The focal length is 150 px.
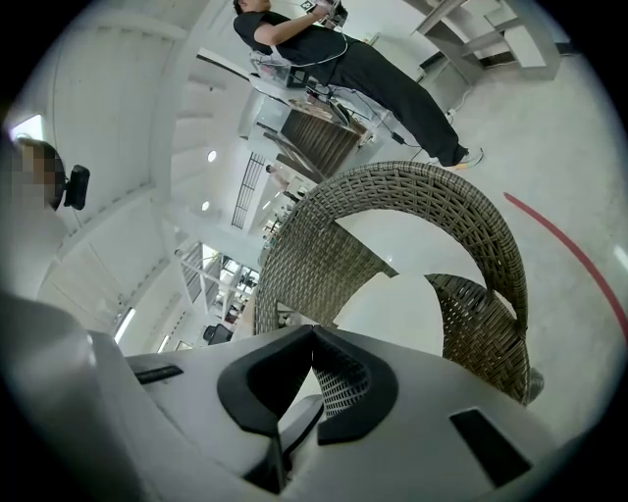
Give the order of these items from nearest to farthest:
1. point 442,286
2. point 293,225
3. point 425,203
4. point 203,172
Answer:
point 425,203
point 442,286
point 293,225
point 203,172

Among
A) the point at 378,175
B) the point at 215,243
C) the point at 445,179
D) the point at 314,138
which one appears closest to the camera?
the point at 445,179

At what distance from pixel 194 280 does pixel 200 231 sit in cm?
107.4

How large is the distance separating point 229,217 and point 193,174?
9.298 feet

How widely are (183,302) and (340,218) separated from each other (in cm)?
557.8

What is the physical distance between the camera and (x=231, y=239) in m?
1.873

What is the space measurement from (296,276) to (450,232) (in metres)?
0.304

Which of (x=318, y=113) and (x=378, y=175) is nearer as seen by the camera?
(x=378, y=175)

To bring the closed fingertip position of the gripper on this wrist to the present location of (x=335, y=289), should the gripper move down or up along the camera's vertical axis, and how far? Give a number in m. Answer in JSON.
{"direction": "down", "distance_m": 0.041}

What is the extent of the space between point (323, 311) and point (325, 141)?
362.4 cm

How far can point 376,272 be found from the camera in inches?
12.08

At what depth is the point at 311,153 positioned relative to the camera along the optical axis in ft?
10.735

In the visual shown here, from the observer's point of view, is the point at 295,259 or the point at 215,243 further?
the point at 215,243

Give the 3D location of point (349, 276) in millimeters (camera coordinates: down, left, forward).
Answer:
(60, -78, 325)

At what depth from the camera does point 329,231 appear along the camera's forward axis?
29.4 cm

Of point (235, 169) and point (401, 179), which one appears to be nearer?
point (401, 179)

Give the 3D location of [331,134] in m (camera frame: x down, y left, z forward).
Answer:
(-2.505, -0.349, 2.729)

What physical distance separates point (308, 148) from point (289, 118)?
2.603 metres

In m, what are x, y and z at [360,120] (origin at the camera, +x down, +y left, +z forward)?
(-2.836, -0.991, 2.537)

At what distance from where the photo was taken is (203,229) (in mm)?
1765

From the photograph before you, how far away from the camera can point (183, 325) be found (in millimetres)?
3886

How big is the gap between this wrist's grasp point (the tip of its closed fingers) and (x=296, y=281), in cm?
24.8

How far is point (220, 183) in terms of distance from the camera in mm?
5999

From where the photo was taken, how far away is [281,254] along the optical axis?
1.137 ft

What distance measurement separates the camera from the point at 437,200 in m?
0.122

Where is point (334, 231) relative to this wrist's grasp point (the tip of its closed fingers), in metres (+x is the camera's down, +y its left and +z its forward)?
(-0.089, -0.045, 0.184)

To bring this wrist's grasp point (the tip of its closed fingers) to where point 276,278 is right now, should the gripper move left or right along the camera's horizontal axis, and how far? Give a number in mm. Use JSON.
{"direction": "left", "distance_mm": 89}
